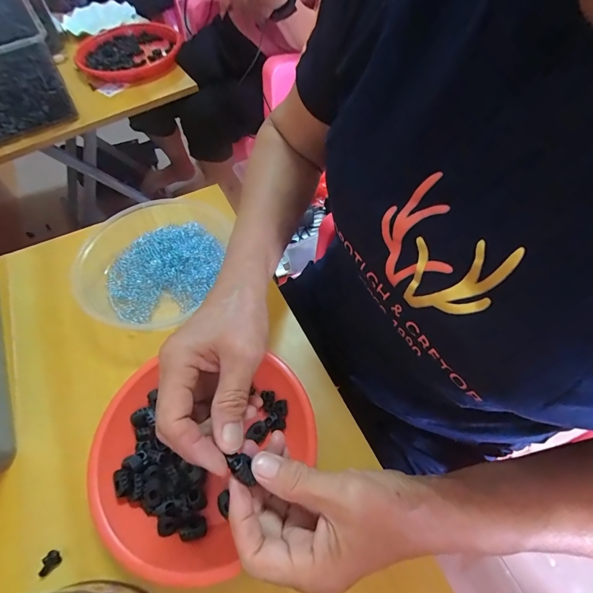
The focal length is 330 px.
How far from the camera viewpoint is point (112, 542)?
0.876 feet

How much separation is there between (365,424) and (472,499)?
0.606 ft

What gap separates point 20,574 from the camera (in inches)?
10.61

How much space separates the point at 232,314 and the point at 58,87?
718 millimetres

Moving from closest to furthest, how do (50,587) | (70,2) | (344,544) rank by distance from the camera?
1. (344,544)
2. (50,587)
3. (70,2)

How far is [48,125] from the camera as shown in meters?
0.641

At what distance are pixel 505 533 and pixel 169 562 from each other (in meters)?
0.244

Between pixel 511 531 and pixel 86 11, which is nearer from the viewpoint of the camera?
pixel 511 531

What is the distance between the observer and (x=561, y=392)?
0.162 m

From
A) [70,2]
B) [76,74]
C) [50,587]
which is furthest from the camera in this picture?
[70,2]

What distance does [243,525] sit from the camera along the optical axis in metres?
0.196

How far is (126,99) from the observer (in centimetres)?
69.5

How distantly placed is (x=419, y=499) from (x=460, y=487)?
44 mm

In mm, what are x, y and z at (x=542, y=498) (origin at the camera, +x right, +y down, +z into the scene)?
(164, 135, 222)

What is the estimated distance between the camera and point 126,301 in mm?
396

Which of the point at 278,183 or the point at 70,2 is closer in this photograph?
the point at 278,183

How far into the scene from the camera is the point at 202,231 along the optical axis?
432 millimetres

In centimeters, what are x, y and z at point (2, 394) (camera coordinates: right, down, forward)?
(-32.0, 10.7, 36.1)

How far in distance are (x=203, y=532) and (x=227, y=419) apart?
0.448ft

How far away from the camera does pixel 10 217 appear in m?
1.106

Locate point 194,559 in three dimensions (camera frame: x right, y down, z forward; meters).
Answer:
(-0.080, 0.206, 0.259)

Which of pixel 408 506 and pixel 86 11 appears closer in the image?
pixel 408 506

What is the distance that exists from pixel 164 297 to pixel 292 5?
1.872 ft
